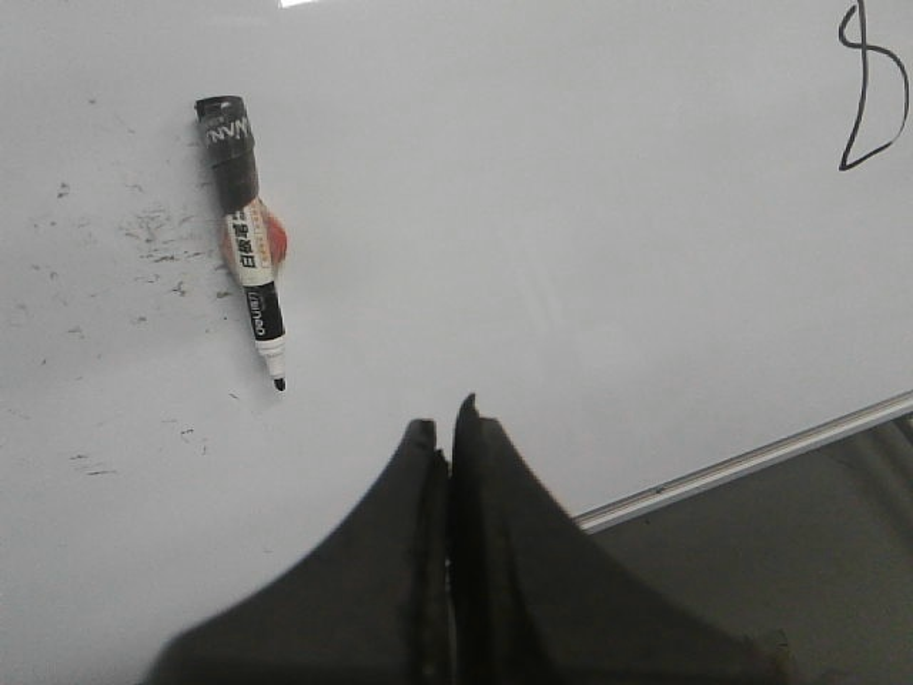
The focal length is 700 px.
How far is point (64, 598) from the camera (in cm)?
38.4
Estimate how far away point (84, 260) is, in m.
0.325
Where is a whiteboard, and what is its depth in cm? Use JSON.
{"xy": [578, 213], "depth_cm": 38.5}
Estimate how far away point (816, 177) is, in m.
0.417
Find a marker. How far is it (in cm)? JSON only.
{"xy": [220, 114], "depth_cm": 29.4}
